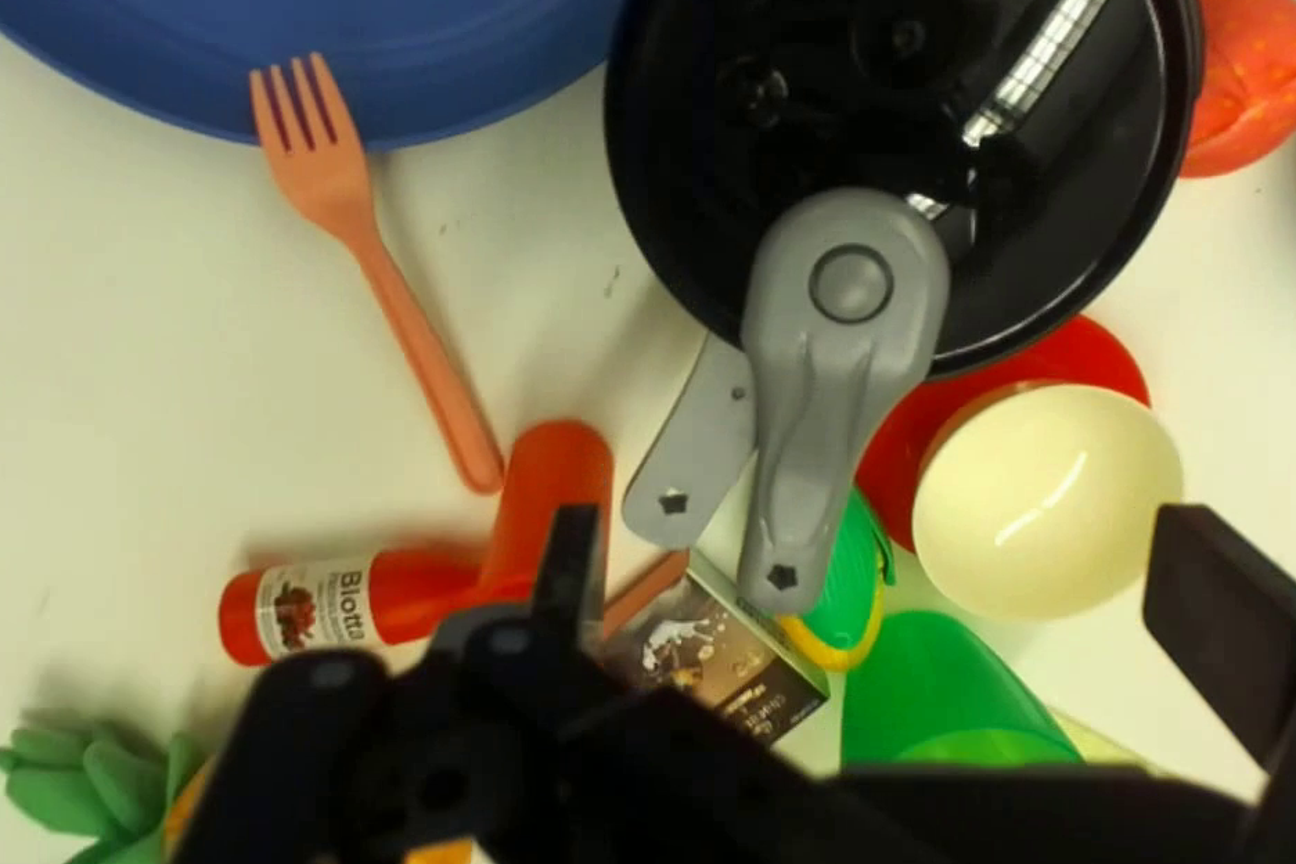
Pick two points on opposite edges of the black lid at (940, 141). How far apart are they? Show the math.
True size ≈ 12.3 cm
Edge pixels: (609, 141), (1184, 141)
Apparent size = 1184 - 609 = 575 px
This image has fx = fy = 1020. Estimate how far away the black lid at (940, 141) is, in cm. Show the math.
Depth = focal length · true size / apparent size = 1020 · 12.3 / 575 = 21.8 cm
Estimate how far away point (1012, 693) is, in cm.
31.8
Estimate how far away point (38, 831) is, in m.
0.404
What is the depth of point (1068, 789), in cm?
9.4
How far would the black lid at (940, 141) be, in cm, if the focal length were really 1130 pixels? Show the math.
Depth = focal length · true size / apparent size = 1130 · 12.3 / 575 = 24.2 cm
